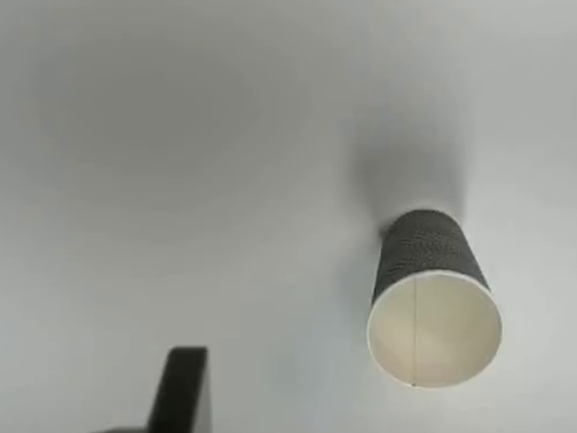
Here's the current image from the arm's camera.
Which is further into the scene, the cup at (x=426, y=244) or the spot at (x=211, y=276)? -> The spot at (x=211, y=276).
Checking: how far is the spot at (x=87, y=64) from the cup at (x=426, y=244)? Round it. Say it as you would aloud. -> Twenty-seven centimetres.
So how far away from us is the spot at (x=459, y=93) in this picture? Round it. Say it as you would aloud. -> Sixty centimetres.
